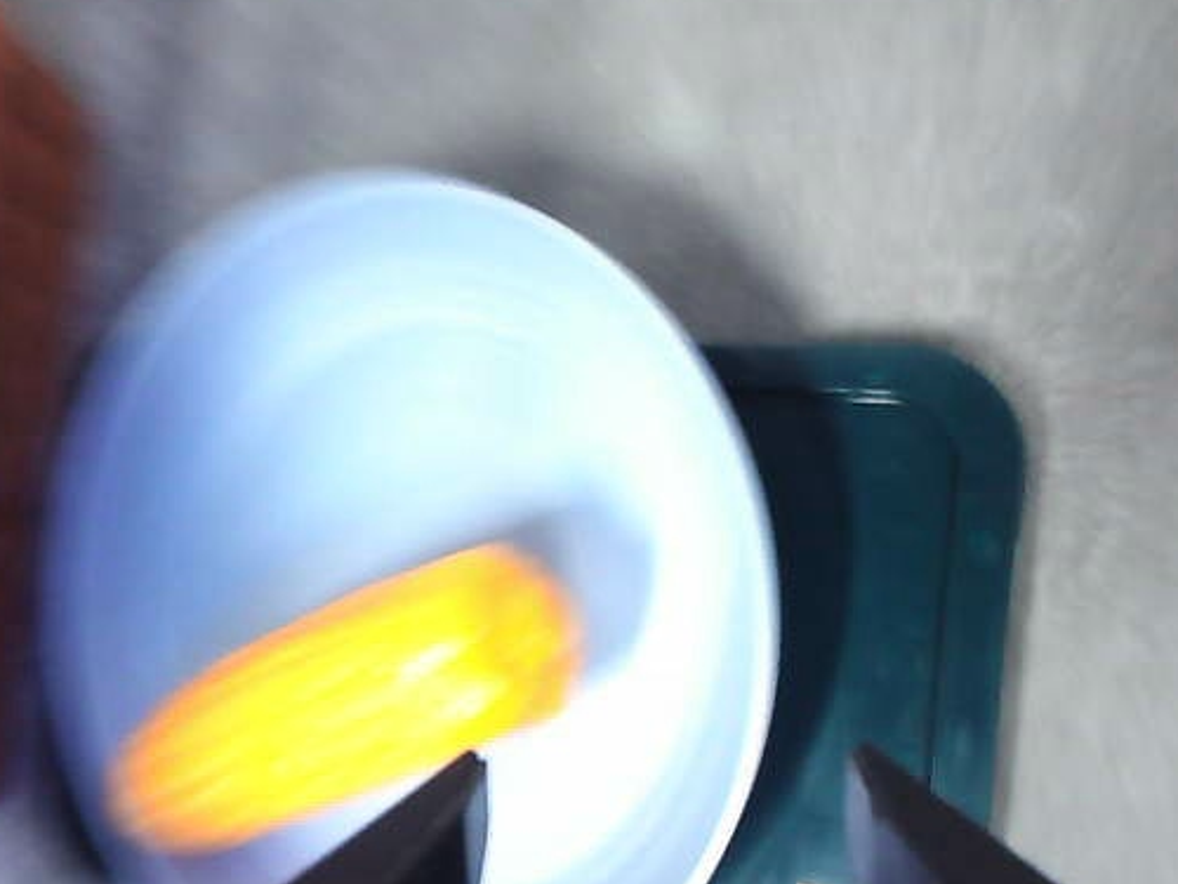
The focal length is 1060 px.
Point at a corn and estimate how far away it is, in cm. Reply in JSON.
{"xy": [354, 691], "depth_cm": 23.0}
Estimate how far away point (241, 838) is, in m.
0.29
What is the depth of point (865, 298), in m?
0.24
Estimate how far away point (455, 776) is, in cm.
11.3
